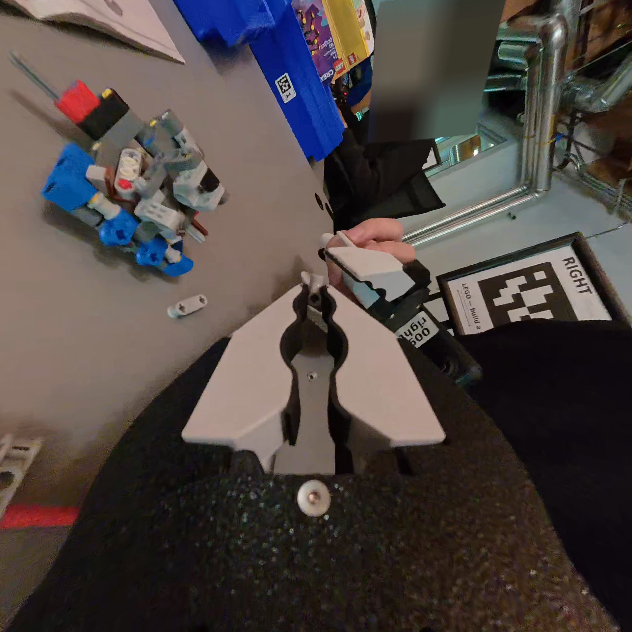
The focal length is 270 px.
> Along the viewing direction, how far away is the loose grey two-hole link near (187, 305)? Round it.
15 centimetres
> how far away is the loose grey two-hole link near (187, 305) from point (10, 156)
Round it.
9 centimetres
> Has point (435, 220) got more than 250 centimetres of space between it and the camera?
yes
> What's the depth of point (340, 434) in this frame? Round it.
7 centimetres
